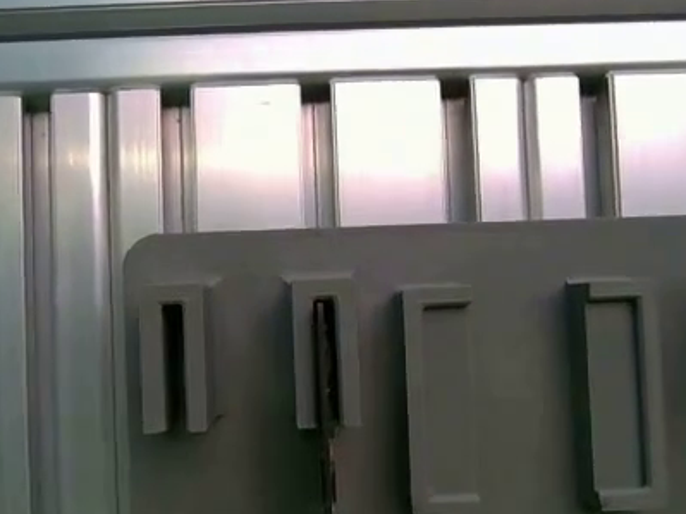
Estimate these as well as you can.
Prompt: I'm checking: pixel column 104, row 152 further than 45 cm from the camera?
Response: No

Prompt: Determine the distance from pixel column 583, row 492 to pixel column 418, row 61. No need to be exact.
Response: My estimate is 13 cm.

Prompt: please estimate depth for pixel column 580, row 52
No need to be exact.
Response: Looks like 20 cm.

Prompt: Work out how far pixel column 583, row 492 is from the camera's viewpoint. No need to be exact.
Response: Estimated at 18 cm.

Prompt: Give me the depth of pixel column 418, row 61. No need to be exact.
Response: Its depth is about 20 cm.

